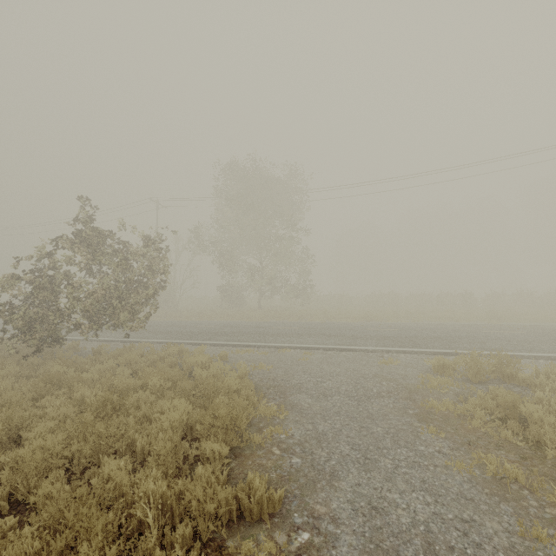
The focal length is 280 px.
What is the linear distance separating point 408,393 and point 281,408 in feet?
10.1

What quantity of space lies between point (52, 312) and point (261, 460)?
9.62 metres

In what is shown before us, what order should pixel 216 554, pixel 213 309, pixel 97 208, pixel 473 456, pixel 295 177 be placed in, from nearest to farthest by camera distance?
1. pixel 216 554
2. pixel 473 456
3. pixel 97 208
4. pixel 295 177
5. pixel 213 309

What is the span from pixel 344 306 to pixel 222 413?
25.8 m

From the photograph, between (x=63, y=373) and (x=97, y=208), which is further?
(x=97, y=208)

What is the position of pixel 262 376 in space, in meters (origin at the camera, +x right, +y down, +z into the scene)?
(-0.44, 2.87, 8.10)

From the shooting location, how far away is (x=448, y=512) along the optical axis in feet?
11.0

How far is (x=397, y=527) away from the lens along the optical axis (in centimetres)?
316

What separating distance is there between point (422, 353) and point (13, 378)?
12264mm

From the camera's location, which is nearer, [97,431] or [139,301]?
[97,431]

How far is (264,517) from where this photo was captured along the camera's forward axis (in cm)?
332

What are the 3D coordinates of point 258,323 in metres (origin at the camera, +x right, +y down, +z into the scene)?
(-1.23, 2.87, 17.48)

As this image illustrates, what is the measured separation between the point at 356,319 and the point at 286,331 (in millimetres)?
7091

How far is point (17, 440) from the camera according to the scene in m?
5.26

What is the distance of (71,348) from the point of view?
1191cm

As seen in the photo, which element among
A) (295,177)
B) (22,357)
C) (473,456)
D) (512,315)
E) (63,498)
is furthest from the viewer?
(295,177)

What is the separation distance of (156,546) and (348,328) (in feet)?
41.0

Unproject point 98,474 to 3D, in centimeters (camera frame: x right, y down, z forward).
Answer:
(-259, 284, 401)

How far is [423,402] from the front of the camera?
6328 millimetres

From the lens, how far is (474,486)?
3.76m
